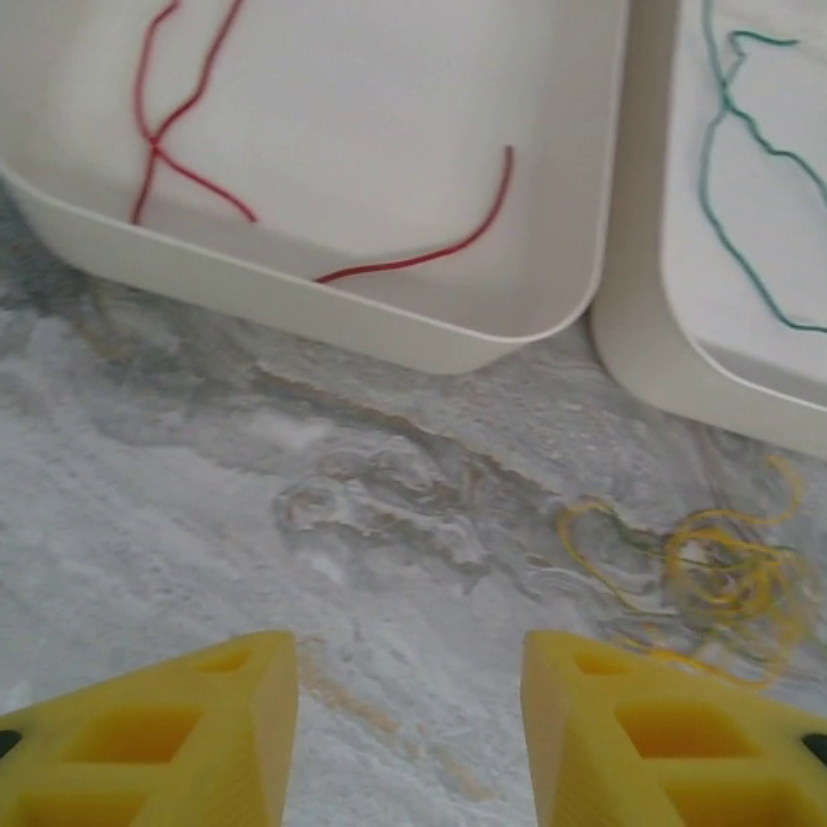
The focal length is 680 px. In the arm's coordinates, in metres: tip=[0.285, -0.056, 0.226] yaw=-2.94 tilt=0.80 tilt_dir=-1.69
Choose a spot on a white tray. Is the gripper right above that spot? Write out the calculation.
White tray: at (362, 119)
Where the gripper would land: (253, 638)
Offset right in the picture ≈ 0.039 m
Offset up in the picture ≈ 0.264 m
Picture right, in the arm's axes = (cos(yaw), sin(yaw)) = (cos(-2.94), sin(-2.94)) = (-0.980, -0.200)
Picture up, in the arm's axes = (-sin(yaw), cos(yaw)) = (0.200, -0.980)
Move = offset right · picture right + offset up · picture up = 0.039 · (-0.980, -0.200) + 0.264 · (0.200, -0.980) = (0.015, -0.267) m
Target = tip + move = (0.285, -0.056) + (0.015, -0.267) = (0.300, -0.323) m
Length of the move = √(0.015² + (-0.267)²) = 0.267 m
Lined up (within 0.02 m)? 0.267 ≥ 0.02, so no
